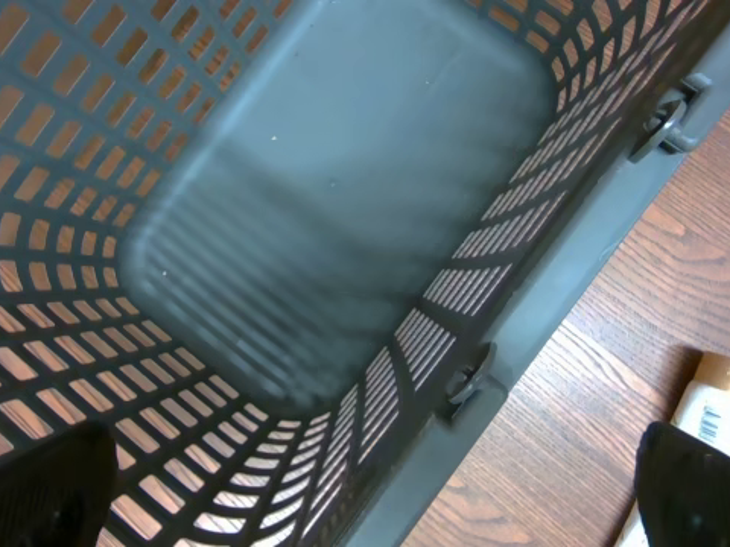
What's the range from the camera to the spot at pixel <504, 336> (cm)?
It's about 14.0 centimetres away.
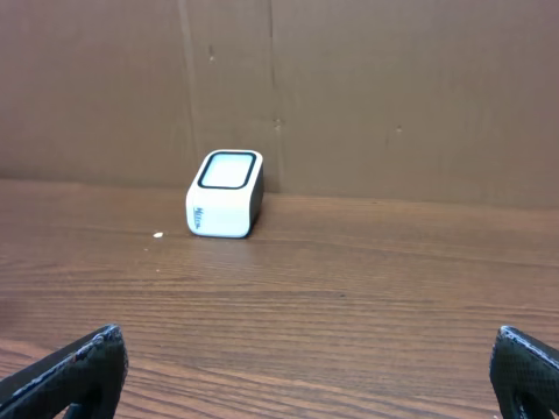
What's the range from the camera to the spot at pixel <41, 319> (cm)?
It's about 39.6 centimetres away.
